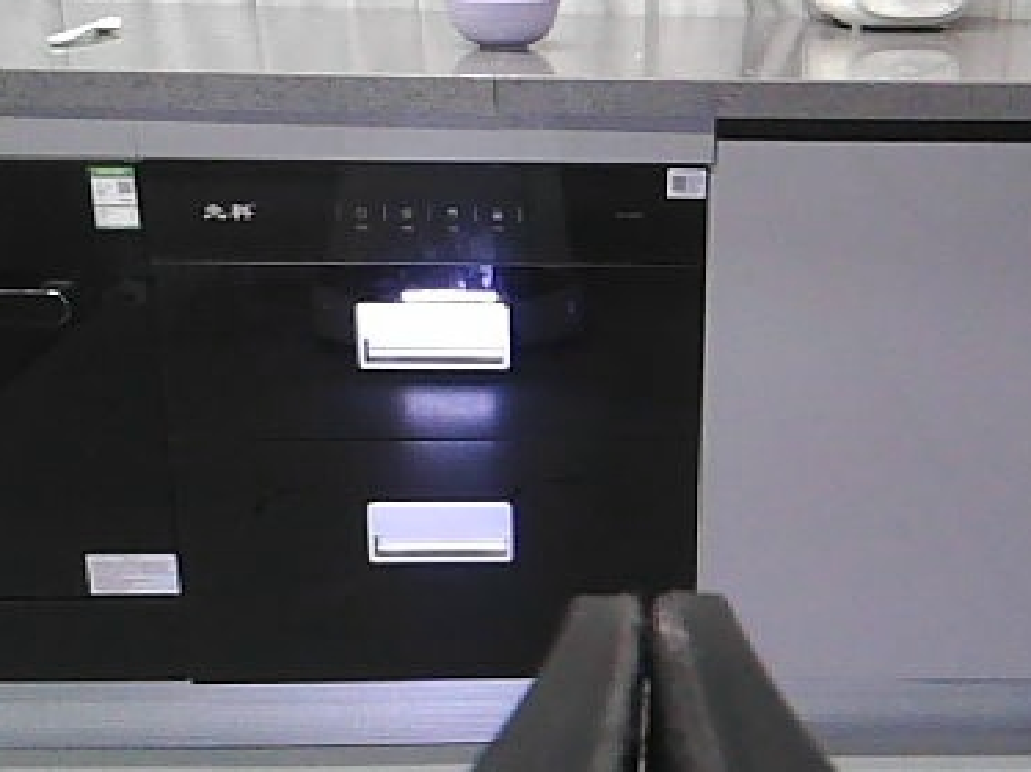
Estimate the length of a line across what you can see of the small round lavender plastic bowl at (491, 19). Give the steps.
True size ~ 11.3 cm
Endpoints: (450, 19), (552, 19)
Size in the image = 552 - 450 = 102 px
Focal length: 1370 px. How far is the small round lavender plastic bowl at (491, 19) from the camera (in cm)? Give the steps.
Distance = focal length * true size / size in the image = 1370 * 11.3 / 102 = 151.8 cm
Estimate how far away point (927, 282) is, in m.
1.467
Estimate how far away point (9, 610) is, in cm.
156.8
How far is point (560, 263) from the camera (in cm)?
145.1
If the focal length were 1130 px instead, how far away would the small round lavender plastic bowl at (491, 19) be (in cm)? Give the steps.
Distance = focal length * true size / size in the image = 1130 * 11.3 / 102 = 125.2 cm
